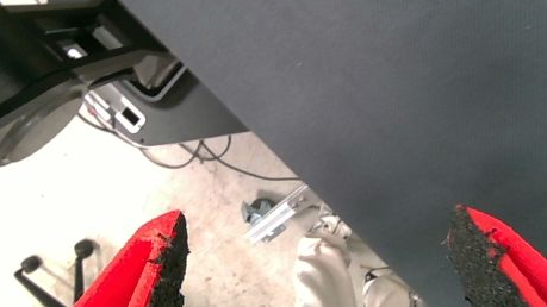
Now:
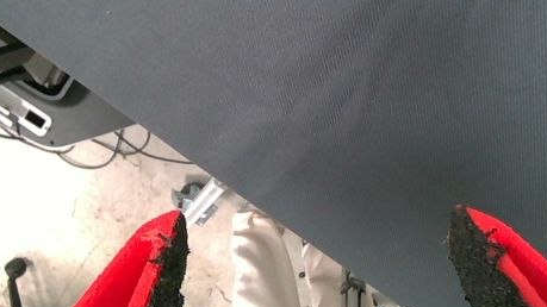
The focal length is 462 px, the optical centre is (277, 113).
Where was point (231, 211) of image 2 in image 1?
[298, 233]
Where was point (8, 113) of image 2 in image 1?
[108, 107]
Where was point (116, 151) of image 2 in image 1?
[194, 155]
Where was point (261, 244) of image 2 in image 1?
[326, 275]
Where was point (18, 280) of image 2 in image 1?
[84, 260]
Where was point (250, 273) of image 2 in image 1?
[313, 304]
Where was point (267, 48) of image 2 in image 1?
[472, 128]
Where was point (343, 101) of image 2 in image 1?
out of view
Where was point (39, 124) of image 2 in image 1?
[134, 121]
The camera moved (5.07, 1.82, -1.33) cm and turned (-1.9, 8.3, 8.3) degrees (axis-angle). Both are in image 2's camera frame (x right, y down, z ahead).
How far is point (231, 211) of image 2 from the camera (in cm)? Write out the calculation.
Same point in image 1: (298, 233)
Lens distortion: small
Corrected for the turn = (298, 233) rotated by (1.9, -8.3, -8.3) degrees = (247, 218)
Parallax in x = 247 − 231 = 16 px
Pixels from centre = 247 − 277 = -30 px
Depth = (focal length × move right − pixels from centre × move ahead) / parallax = (462 × 5.07 − (-30) × (-1.33)) / 16 = (2342.34 − 39.9) / 16 = 2302.44 / 16 = 143.9 cm
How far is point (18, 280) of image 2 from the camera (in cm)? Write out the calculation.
Same point in image 1: (84, 260)
Lens distortion: small
Corrected for the turn = (84, 260) rotated by (1.9, -8.3, -8.3) degrees = (27, 286)
Parallax in x = 27 − 18 = 9 px, too small to triangulate
Estimated depth ≈ 177.0 cm
